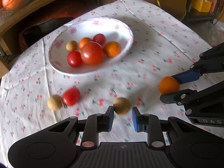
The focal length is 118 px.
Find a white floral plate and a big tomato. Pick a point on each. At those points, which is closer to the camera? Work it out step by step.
White floral plate: at (123, 28), depth ≈ 24.4 cm
Big tomato: at (92, 53), depth ≈ 18.9 cm
Compare the depths: 18.9 < 24.4
Closer to the camera: big tomato
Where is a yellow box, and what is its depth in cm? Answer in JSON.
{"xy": [201, 4], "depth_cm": 66.4}
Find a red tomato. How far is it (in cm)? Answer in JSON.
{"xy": [71, 96], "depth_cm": 16.9}
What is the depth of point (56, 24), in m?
0.343
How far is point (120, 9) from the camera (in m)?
0.330
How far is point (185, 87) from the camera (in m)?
0.196
